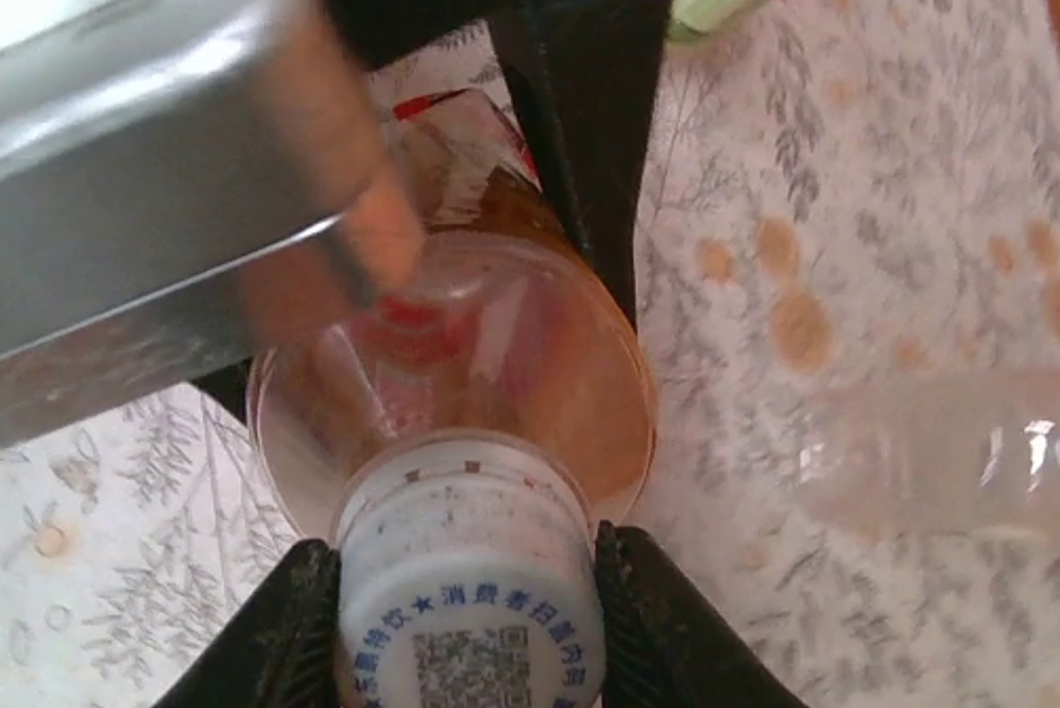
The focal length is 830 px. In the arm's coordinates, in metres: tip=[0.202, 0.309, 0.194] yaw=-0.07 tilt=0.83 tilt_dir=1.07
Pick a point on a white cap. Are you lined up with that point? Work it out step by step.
White cap: pixel (461, 673)
Spot straight below the gripper: (218, 544)
Gap right in the image ~ -0.006 m (measured in the arm's xy plane; from this camera angle, the point appears right of the landing spot)
Gap up in the image ~ -0.008 m
Image right, in the arm's axes = (cos(yaw), sin(yaw)) = (cos(-0.07), sin(-0.07)) = (0.998, -0.070)
Image up, in the arm's axes = (-sin(yaw), cos(yaw)) = (0.070, 0.998)
Move = gap right * image right + gap up * image up = -0.006 * (0.998, -0.070) + (-0.008) * (0.070, 0.998) = (-0.007, -0.008) m
New position = tip + move = (0.202, 0.309) + (-0.007, -0.008) = (0.195, 0.301) m
Length of the move = sqrt((-0.007)**2 + (-0.008)**2) = 0.011 m
Lined up (within 0.02 m)? 0.011 < 0.02, so yes
